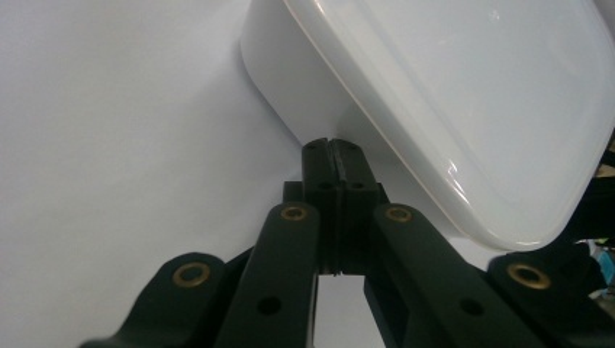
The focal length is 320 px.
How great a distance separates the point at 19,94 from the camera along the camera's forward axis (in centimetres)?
9.8

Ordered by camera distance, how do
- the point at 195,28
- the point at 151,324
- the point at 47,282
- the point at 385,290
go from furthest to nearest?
1. the point at 195,28
2. the point at 47,282
3. the point at 385,290
4. the point at 151,324

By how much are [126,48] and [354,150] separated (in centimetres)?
8.9

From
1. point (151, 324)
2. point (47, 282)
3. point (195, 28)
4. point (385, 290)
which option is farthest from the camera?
point (195, 28)

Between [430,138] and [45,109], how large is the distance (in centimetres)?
11.8

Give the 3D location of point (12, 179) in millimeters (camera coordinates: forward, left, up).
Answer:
(95, 89, -1)

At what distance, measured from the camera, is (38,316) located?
0.304 feet

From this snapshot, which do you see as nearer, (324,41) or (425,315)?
(425,315)

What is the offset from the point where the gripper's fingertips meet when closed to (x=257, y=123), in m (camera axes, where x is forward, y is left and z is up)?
(0.021, 0.025, 0.016)

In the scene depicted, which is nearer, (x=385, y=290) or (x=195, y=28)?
(x=385, y=290)

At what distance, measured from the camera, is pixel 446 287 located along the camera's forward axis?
0.055 m

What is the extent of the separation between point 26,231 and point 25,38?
2.42 inches

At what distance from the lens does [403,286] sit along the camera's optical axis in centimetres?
6.0

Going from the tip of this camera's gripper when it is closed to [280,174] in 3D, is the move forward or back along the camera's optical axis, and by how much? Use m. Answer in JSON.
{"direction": "forward", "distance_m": 0.021}

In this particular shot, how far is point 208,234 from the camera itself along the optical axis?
115 millimetres

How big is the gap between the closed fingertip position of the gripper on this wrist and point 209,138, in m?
0.045

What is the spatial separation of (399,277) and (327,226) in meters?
0.028

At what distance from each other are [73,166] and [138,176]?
1.9 cm

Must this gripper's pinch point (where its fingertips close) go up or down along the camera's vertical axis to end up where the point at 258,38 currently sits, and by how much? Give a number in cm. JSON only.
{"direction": "up", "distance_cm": 4.2}

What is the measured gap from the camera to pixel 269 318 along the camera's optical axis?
50mm

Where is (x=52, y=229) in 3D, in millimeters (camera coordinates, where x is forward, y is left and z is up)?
(97, 79, -17)

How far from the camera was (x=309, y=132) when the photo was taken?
11.9 centimetres

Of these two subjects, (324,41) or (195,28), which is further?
(195,28)

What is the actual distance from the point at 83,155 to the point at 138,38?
4.7cm

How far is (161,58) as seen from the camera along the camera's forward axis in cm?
11.7

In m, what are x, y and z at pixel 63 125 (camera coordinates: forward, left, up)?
(0.102, 0.080, 0.016)

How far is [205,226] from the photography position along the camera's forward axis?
0.379 feet
